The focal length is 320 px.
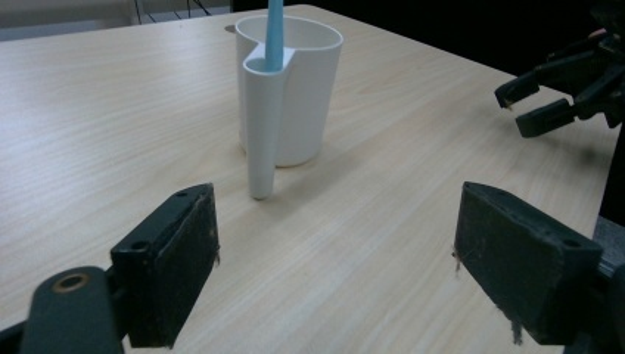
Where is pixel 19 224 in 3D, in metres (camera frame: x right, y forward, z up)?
(-0.174, 0.189, -0.028)

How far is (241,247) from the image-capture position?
0.198 m

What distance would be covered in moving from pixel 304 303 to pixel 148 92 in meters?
0.271

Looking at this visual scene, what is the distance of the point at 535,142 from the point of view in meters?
0.354

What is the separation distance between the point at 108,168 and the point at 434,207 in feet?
0.811

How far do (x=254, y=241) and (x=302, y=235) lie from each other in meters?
0.032

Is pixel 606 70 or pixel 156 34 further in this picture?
pixel 156 34

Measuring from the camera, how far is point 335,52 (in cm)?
21.3

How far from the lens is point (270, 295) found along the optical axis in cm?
17.6

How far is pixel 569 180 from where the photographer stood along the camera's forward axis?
0.305 m

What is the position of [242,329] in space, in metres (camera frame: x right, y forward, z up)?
(-0.035, 0.161, -0.077)

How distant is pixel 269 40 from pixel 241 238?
11.8 cm

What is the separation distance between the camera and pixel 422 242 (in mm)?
220

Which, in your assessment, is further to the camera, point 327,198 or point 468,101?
point 468,101

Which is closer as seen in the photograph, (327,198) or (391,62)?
(327,198)

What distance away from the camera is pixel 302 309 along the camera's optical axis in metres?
0.173

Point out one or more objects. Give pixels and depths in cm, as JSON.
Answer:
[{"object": "toothbrush handle", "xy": [276, 34], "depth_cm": 15.5}, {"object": "cup", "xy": [298, 89], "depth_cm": 21.3}]

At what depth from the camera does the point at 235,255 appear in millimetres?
192
